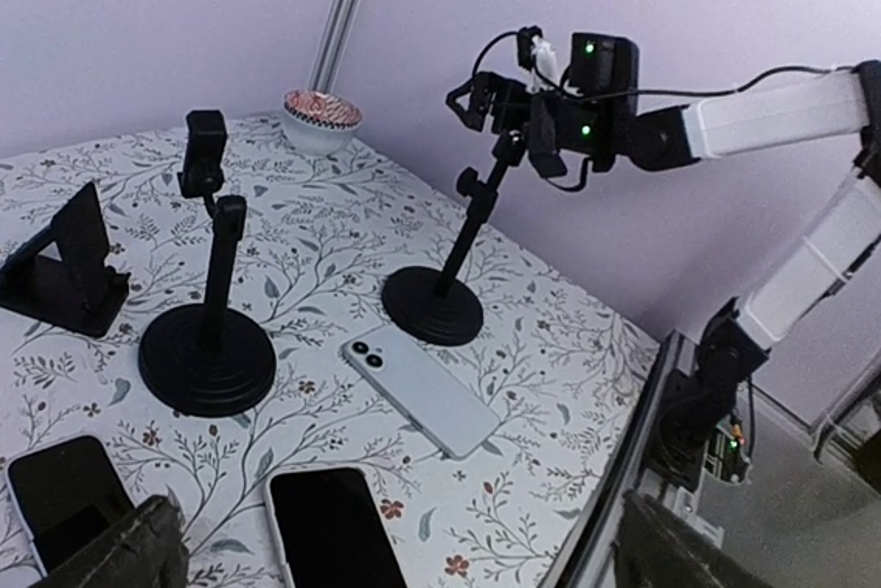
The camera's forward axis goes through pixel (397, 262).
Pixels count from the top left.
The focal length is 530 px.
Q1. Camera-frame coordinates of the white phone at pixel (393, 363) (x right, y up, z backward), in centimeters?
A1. -0.4, -9.1, -47.1

